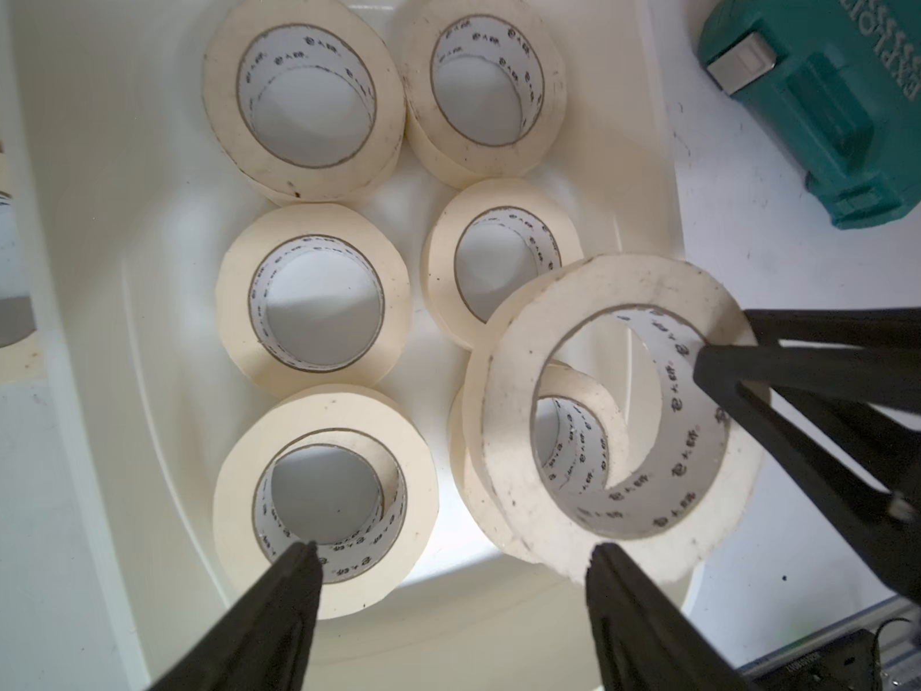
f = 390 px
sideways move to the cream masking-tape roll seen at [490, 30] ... right: 2.4 cm
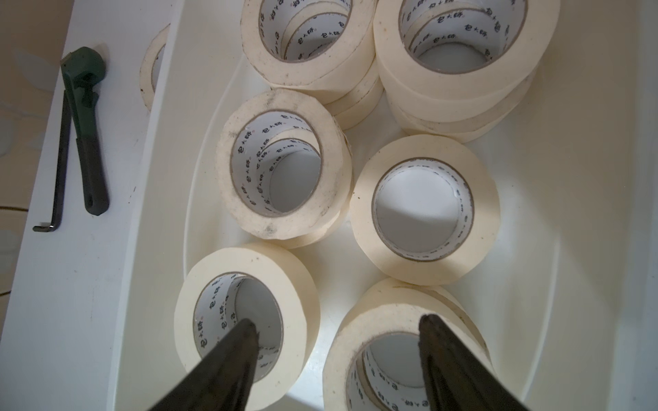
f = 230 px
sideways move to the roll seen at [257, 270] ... left: 6.4 cm
